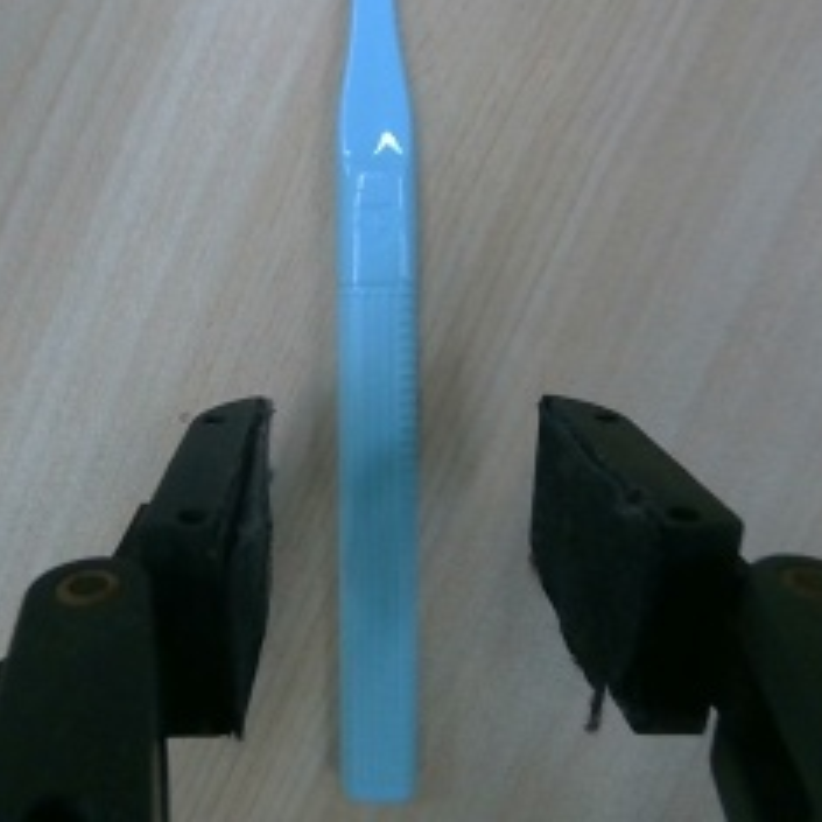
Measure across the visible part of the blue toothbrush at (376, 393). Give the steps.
Actual size ~ 1.3 cm
Opposite edges: (337, 393), (417, 393)
Size in the image = 417 - 337 = 80 px
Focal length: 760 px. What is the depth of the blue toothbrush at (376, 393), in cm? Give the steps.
Depth = focal length * actual size / size in the image = 760 * 1.3 / 80 = 12.3 cm
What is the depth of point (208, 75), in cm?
12.6
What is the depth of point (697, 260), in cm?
12.9
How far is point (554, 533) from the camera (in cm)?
9.6
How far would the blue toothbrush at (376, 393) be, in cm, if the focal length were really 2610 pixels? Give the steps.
Depth = focal length * actual size / size in the image = 2610 * 1.3 / 80 = 42.4 cm
